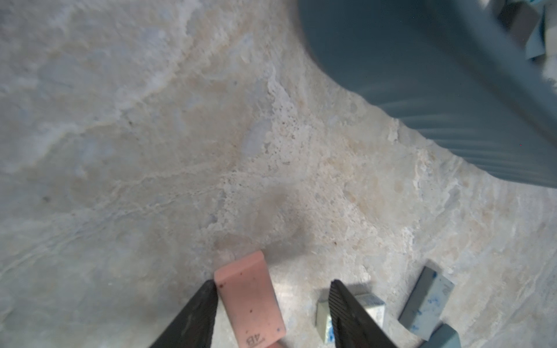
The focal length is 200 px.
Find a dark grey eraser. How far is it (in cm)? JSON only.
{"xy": [428, 299], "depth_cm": 13.8}
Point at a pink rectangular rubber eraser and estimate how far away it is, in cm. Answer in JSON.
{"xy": [242, 279], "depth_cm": 9.3}
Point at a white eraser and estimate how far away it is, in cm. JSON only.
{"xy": [372, 303], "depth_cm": 12.0}
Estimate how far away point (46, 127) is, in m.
0.071
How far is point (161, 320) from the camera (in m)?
0.092
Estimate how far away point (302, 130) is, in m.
0.103
